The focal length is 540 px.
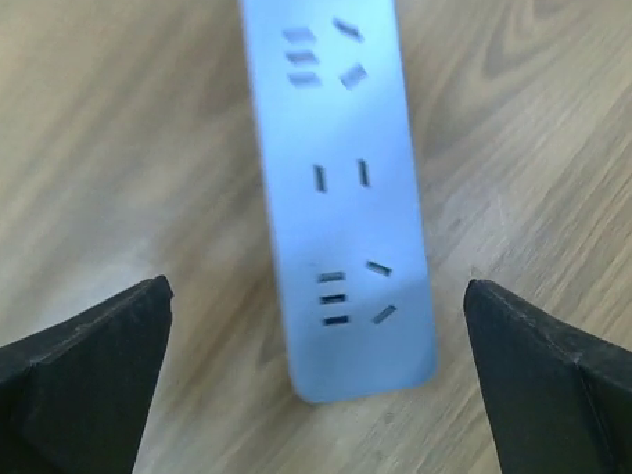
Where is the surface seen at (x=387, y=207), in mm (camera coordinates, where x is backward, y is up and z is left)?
(-158, 9, -21)

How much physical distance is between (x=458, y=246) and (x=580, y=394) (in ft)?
0.361

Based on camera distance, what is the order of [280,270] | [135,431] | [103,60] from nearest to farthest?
[135,431] < [280,270] < [103,60]

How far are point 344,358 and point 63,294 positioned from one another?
9.3cm

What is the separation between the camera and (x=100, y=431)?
4.35 inches

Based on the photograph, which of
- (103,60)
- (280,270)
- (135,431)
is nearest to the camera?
(135,431)

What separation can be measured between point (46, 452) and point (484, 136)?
15.8 cm

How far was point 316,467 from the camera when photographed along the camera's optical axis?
0.185 m

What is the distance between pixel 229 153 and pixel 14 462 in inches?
4.60

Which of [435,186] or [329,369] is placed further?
[435,186]

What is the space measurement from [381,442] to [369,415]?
0.011 meters

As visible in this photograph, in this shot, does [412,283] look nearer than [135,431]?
No

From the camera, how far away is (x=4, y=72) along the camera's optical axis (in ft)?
0.574

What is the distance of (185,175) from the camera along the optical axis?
180 mm

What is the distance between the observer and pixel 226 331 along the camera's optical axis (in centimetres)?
18.2

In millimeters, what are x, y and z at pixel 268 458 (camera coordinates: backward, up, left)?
(-184, -75, 16)

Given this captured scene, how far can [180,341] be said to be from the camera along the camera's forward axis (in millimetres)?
181

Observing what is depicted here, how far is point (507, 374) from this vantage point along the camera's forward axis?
115 millimetres

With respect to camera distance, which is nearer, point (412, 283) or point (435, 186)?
point (412, 283)

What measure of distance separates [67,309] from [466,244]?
135mm

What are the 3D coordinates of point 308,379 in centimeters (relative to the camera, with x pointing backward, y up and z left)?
(-15.7, -4.1, 0.2)

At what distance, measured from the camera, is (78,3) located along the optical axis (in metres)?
0.176

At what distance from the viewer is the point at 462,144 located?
0.187 m
